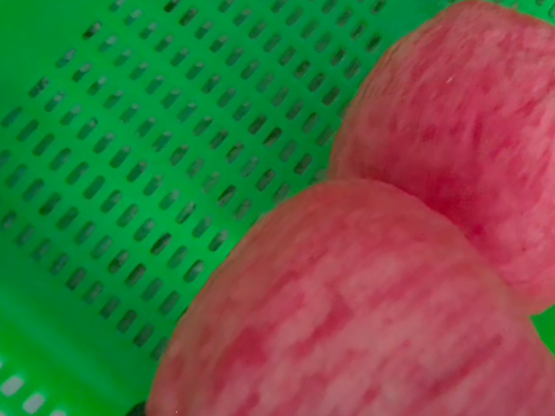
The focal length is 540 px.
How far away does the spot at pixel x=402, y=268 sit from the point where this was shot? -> Maybe 7.4 cm.
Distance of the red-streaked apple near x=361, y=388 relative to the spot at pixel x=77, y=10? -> 15.7 cm
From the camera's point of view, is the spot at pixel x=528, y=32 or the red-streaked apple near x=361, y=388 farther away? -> Looks like the spot at pixel x=528, y=32.
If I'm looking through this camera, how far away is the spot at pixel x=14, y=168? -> I'd estimate 18.3 cm.
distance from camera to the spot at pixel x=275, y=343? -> It's about 7.2 cm away.
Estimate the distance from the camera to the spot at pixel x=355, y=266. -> That's 7.4 cm.
